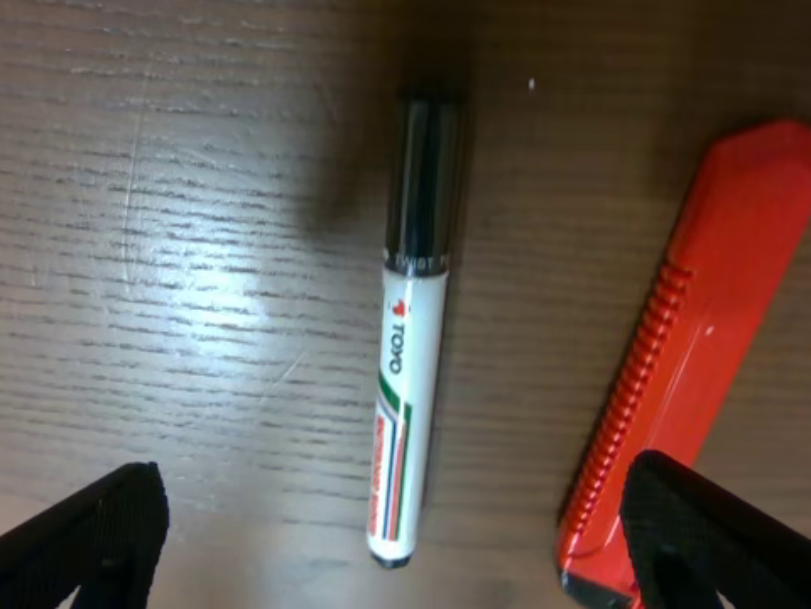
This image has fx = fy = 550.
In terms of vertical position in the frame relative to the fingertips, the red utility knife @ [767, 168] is further up.
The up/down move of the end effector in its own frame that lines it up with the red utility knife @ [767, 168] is 5.0 centimetres up.
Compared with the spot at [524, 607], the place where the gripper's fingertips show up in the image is higher.
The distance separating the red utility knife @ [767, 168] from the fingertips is 10.2 centimetres.
